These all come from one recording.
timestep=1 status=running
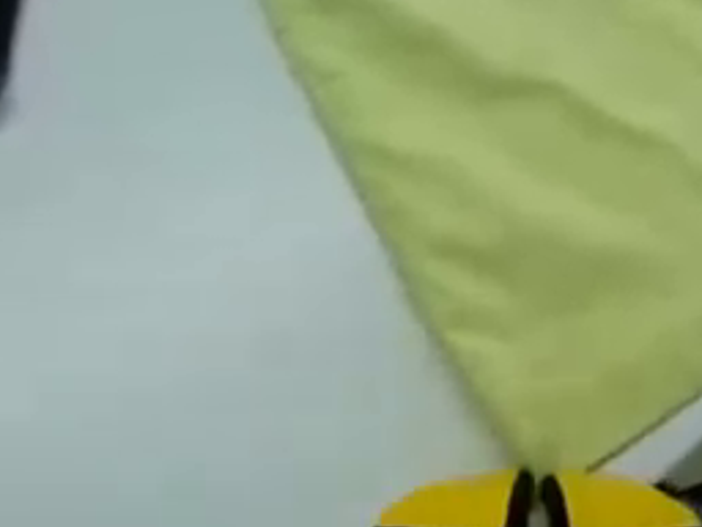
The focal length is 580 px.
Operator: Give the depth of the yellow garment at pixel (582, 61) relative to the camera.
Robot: Roughly 16.3 centimeters.
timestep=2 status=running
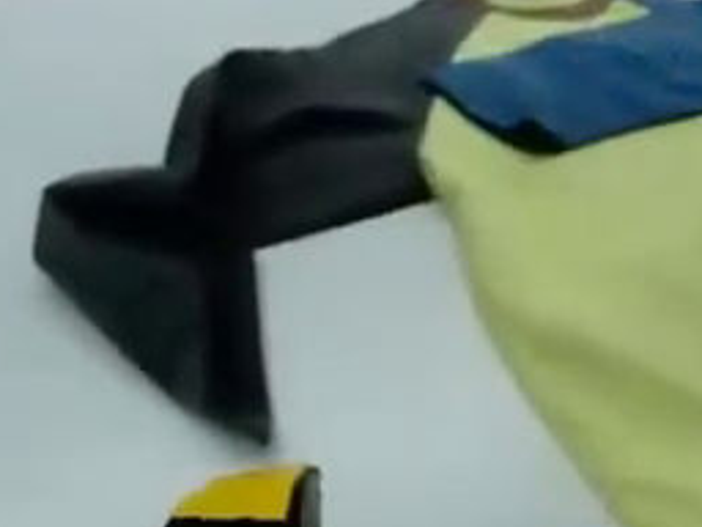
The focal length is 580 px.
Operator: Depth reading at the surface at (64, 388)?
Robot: About 20.4 centimeters from the camera.
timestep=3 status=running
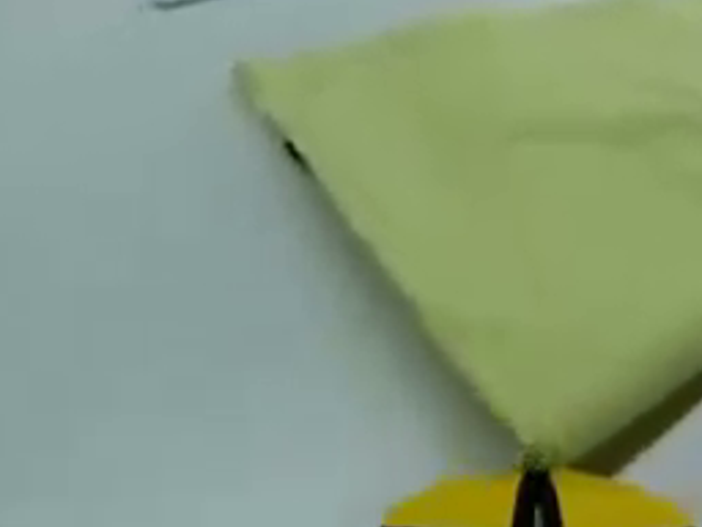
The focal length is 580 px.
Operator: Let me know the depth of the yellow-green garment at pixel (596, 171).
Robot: I'd estimate 20.0 centimeters.
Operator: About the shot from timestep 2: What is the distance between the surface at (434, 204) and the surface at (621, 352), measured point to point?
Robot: Estimated: 10.3 centimeters.
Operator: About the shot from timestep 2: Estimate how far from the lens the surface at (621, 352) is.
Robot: Close to 19.2 centimeters.
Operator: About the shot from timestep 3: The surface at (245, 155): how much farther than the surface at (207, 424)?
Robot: It's 7.6 centimeters deeper.
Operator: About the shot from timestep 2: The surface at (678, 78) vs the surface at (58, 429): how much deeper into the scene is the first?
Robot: The surface at (678, 78) is 11.5 centimeters farther back.
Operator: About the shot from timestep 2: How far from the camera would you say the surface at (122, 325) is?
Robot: It's 20.7 centimeters away.
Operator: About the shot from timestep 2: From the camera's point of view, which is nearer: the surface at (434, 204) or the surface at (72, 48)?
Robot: Closer: the surface at (434, 204)
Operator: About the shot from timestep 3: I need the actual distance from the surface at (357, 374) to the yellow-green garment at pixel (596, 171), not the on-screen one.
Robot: My estimate is 11.6 centimeters.
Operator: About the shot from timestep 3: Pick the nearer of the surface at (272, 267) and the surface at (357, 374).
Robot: The surface at (357, 374), by the look of it.
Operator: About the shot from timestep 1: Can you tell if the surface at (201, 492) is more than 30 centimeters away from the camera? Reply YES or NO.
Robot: NO
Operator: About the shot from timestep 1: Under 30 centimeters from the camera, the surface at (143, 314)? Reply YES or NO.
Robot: YES
